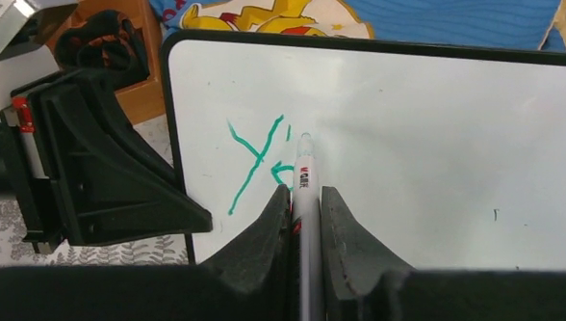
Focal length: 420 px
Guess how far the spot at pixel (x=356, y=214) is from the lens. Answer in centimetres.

24.2

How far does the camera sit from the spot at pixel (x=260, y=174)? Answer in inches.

9.9

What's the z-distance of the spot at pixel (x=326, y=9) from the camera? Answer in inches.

18.3

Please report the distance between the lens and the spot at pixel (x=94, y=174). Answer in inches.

10.1

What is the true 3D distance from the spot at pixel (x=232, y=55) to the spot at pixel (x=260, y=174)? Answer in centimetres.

7.2

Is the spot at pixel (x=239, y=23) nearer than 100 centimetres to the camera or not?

yep

